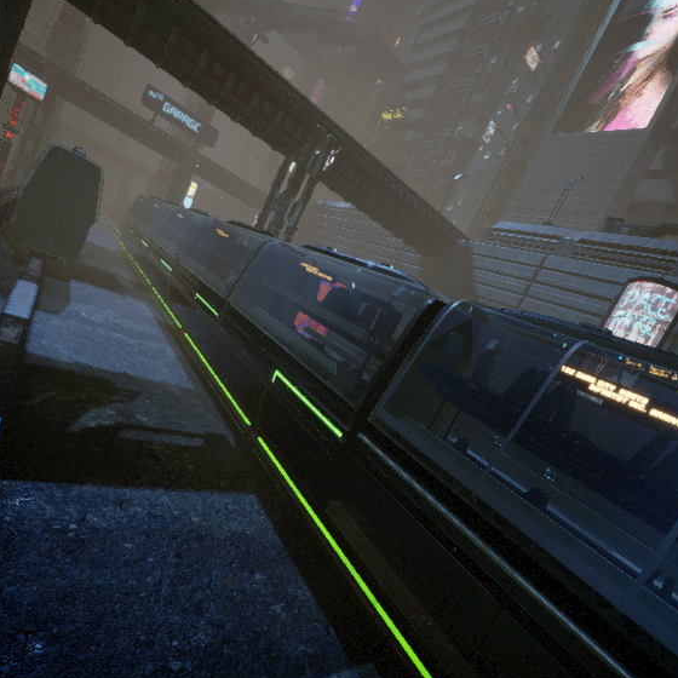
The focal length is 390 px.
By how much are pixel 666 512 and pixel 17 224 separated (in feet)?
75.6

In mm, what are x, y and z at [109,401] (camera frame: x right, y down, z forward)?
(-6148, 1684, 10104)

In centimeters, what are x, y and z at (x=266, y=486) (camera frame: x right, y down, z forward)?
(-186, 379, 975)

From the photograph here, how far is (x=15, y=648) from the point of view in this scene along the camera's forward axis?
4.09m

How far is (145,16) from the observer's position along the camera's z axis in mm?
15886

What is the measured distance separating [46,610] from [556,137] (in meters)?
48.1

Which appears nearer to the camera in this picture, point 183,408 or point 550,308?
point 183,408

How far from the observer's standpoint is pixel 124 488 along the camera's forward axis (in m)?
7.27

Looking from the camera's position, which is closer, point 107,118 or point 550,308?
point 550,308

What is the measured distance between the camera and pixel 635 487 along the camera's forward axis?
173 inches

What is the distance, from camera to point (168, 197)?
45.4 metres

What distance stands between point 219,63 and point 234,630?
21.3 meters

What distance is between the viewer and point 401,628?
6.71 meters

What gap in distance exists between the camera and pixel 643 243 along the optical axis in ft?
69.9

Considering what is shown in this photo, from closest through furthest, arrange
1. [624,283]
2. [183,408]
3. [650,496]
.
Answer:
1. [650,496]
2. [183,408]
3. [624,283]

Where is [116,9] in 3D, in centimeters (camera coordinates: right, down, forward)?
(-879, -1297, 1552)

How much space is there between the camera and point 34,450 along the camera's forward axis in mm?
7101

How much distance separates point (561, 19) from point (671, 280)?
4176 centimetres

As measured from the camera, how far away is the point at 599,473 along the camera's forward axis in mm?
4661

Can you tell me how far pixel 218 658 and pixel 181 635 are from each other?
0.60 meters

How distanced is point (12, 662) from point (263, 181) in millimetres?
74394

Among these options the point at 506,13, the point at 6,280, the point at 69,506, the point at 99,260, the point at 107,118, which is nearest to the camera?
the point at 69,506

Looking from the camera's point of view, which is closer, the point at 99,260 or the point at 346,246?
the point at 99,260
